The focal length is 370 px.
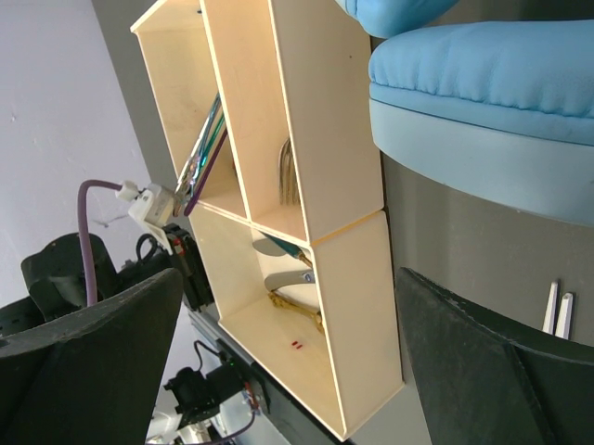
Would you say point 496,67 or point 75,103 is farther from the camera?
point 75,103

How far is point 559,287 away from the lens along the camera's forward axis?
18.2 cm

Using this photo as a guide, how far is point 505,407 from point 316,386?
10.76 inches

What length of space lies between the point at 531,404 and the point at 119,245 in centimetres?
91.3

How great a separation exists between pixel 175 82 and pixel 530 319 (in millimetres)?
359

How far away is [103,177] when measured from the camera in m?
0.807

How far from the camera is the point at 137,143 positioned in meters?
0.832

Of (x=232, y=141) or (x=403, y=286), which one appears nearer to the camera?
(x=403, y=286)

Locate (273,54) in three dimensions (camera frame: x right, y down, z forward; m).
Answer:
(-0.017, -0.124, 0.261)

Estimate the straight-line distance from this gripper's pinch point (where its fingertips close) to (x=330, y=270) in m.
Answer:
0.089

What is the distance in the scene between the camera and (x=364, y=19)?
137mm

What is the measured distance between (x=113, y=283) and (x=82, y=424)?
31.8 centimetres

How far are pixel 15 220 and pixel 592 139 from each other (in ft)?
2.991

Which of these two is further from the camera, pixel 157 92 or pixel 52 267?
pixel 157 92

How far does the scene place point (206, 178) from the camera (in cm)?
35.0

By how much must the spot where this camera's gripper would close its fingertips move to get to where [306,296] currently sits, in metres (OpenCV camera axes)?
(0.015, 0.056, 0.244)

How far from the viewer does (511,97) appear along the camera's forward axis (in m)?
0.084

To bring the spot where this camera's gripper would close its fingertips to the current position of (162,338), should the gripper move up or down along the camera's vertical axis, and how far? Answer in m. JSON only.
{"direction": "down", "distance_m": 0.020}

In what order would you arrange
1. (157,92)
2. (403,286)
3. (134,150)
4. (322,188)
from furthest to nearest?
(134,150) → (157,92) → (322,188) → (403,286)

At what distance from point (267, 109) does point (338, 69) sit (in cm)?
7.3

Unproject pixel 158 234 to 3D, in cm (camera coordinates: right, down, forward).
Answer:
(-15.1, 0.9, 39.5)

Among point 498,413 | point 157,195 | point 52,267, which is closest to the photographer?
point 498,413

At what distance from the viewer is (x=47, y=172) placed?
29.41 inches

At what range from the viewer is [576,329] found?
18.2cm

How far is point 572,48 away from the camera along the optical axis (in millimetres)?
75

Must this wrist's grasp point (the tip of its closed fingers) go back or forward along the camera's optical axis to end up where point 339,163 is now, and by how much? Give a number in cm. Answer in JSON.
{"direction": "forward", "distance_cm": 7.3}

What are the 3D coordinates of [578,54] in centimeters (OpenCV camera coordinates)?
(5.8, -3.5, 7.4)
